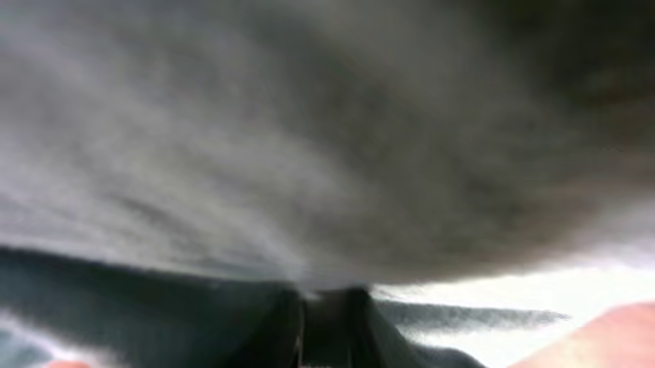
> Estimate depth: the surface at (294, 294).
86 mm
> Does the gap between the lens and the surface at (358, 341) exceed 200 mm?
No
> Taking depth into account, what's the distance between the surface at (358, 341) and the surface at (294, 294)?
22 mm
